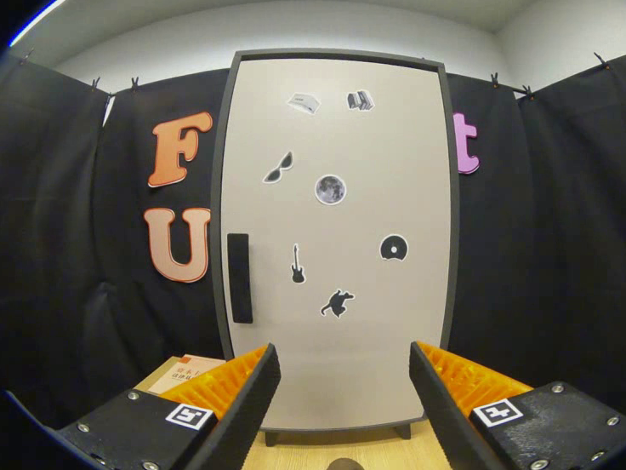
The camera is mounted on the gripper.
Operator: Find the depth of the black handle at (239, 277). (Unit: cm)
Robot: 37.0 cm
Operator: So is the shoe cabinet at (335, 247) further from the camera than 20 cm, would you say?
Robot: yep
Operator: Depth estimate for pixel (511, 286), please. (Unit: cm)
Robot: 89.9 cm
